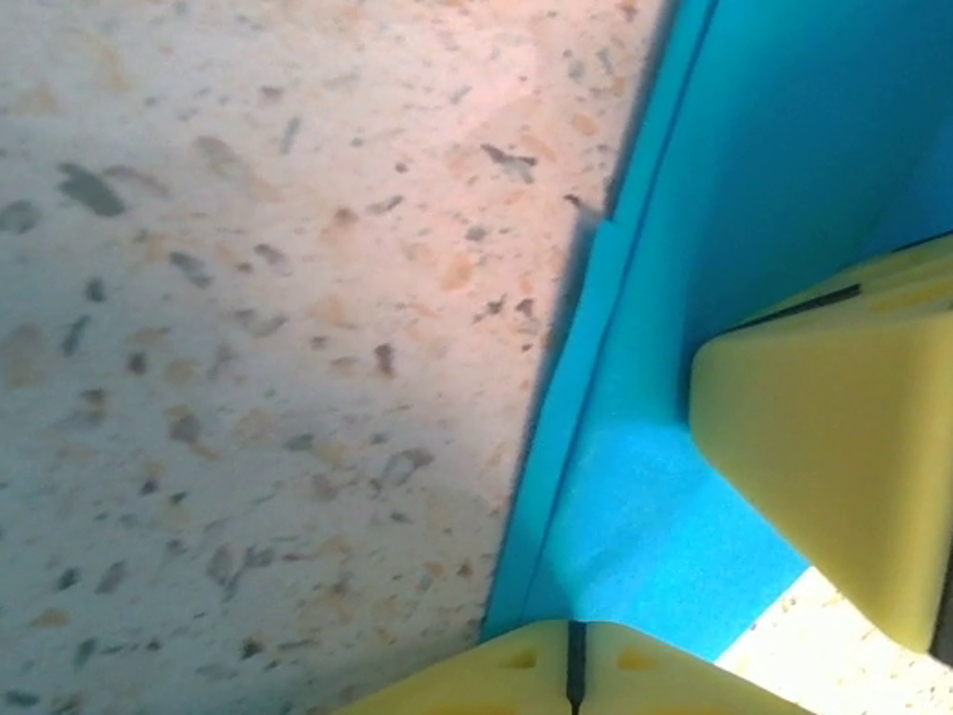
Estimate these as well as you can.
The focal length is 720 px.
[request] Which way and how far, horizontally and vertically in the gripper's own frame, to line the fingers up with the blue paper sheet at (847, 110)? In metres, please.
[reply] The in-plane displacement from the gripper axis to the blue paper sheet at (847, 110) amounts to 0.040 m to the right and 0.063 m up.
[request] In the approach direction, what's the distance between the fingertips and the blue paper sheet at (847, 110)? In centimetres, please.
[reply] Counting only the direction the gripper points, the blue paper sheet at (847, 110) is ahead of the jaw tips by 4.8 cm.
